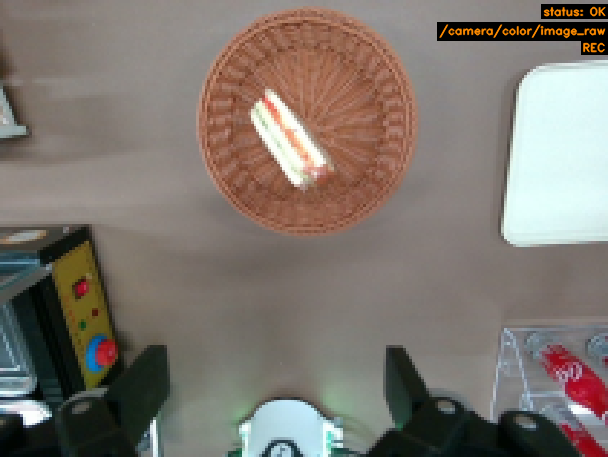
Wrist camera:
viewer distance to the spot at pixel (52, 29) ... 19.9 in
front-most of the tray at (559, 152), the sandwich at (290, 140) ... the sandwich
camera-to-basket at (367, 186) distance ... 21.2 in
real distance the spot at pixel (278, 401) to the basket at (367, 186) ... 17.2 in
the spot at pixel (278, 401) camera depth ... 27.2 in
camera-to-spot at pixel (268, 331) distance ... 26.1 in
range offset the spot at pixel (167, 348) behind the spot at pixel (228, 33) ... 7.0 in
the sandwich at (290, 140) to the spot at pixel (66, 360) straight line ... 18.1 in
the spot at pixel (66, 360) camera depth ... 21.4 in
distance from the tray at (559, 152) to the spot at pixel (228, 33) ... 20.0 in
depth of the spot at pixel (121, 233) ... 23.8 in
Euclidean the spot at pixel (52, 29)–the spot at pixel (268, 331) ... 22.1 in
